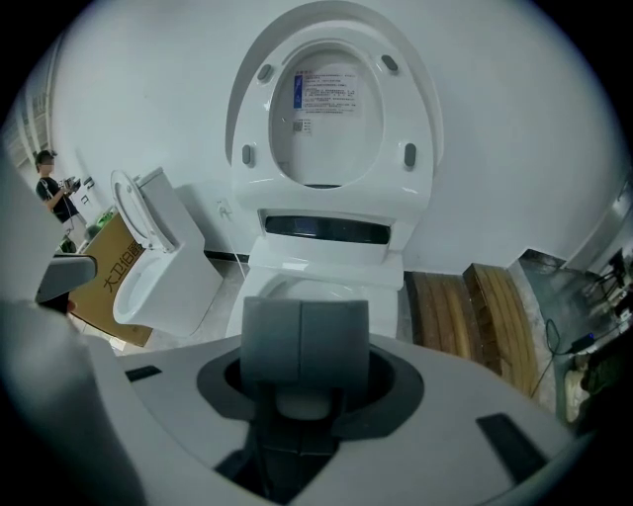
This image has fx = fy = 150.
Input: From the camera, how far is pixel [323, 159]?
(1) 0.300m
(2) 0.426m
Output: (1) 0.300m
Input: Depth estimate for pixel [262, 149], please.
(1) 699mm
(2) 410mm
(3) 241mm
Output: (3) 241mm
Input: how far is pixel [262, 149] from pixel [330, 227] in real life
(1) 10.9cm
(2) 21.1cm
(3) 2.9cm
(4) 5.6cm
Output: (2) 21.1cm
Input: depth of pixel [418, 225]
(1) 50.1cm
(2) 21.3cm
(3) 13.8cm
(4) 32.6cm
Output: (1) 50.1cm
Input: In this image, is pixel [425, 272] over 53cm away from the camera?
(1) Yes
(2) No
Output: (1) Yes
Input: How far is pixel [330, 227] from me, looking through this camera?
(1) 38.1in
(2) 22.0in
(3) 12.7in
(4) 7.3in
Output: (3) 12.7in
